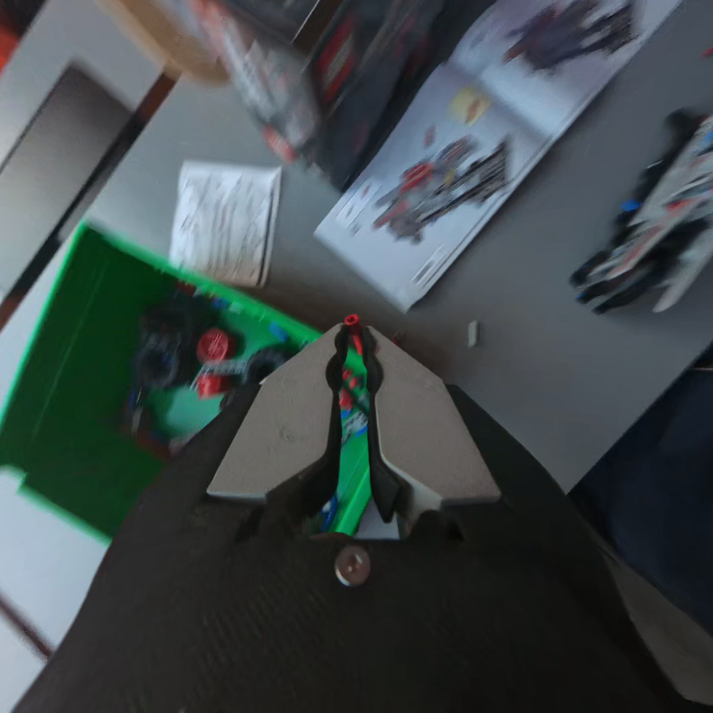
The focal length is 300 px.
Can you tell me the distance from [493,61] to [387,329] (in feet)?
0.854

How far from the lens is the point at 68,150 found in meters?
0.333

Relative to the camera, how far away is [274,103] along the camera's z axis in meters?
0.222

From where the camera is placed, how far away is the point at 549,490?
6.5 cm

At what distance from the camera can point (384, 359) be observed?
0.350 ft

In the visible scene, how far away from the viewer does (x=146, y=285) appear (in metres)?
0.292

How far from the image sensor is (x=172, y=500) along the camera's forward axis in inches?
2.48

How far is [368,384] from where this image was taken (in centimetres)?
11.0

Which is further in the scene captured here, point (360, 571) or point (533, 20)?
point (533, 20)

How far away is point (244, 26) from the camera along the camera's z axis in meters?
0.170

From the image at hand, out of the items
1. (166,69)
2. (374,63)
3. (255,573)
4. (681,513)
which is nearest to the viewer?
(255,573)

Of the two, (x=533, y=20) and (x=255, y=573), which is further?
(x=533, y=20)

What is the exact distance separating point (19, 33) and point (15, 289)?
1.407 metres

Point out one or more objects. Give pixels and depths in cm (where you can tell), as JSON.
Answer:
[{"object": "red pin", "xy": [352, 321]}, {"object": "green bin", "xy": [88, 347], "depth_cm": 26.8}]

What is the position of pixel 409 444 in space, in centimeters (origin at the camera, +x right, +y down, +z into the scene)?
(1.3, 2.2, 7.5)

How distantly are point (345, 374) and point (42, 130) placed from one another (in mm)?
436

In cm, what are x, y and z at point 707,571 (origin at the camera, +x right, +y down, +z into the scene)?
(29.1, 17.9, 24.9)

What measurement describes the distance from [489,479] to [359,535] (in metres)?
0.294
